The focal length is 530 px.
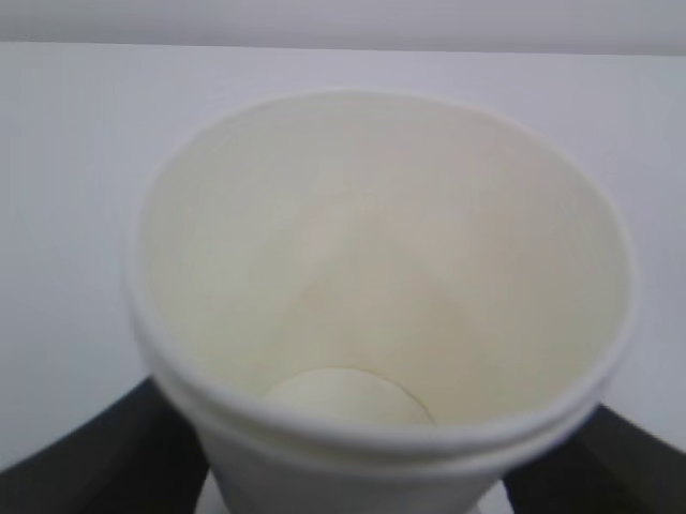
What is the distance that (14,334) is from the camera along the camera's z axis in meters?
0.153

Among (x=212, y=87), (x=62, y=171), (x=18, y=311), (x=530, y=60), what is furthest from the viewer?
(x=530, y=60)

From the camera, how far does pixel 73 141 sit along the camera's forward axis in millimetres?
229

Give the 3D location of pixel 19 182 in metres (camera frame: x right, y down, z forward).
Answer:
(-0.125, -0.022, 0.205)

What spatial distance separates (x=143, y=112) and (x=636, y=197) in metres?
0.229

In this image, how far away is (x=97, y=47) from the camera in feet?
0.995

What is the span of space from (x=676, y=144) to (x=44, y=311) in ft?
0.969

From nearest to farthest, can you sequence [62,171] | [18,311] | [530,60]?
[18,311] < [62,171] < [530,60]

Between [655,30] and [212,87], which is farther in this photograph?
[655,30]

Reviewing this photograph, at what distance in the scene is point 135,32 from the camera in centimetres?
32.7

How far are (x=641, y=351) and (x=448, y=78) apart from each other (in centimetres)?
19.7

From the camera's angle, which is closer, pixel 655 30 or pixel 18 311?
pixel 18 311

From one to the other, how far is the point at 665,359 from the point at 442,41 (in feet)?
0.860

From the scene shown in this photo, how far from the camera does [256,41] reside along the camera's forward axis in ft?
1.118

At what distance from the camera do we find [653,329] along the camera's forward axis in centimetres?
17.6

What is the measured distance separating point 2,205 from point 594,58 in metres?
0.352

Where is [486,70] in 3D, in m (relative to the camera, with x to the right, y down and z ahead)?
(0.088, -0.105, 0.327)

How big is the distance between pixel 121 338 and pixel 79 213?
64 mm

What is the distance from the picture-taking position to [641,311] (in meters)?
0.181

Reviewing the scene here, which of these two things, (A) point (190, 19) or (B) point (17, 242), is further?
(A) point (190, 19)

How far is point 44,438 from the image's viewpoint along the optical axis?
0.131 m

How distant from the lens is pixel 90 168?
0.216m

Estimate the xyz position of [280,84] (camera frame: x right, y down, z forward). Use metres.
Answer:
(-0.034, -0.085, 0.289)
